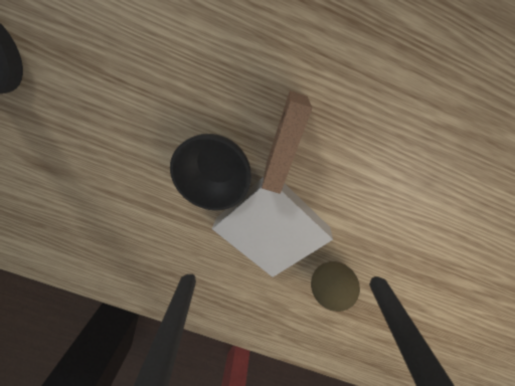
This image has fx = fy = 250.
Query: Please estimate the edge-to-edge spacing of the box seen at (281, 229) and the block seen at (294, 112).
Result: 0.6 cm
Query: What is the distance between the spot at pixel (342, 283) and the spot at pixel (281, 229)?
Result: 10.7 cm
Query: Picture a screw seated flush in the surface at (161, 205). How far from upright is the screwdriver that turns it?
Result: 0 deg
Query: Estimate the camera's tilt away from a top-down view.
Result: 30 deg
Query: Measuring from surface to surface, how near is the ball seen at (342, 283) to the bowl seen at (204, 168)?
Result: 15.5 cm
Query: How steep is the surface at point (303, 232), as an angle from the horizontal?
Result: 0 deg
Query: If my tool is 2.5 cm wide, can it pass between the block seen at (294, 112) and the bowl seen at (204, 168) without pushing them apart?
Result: no
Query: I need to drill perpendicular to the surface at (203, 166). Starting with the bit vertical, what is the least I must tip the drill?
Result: 2 deg
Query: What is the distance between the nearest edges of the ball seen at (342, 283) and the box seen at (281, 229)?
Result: 3.0 cm
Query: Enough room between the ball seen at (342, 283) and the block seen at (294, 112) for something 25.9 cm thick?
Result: no
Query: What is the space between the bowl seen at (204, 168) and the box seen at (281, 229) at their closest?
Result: 0.8 cm
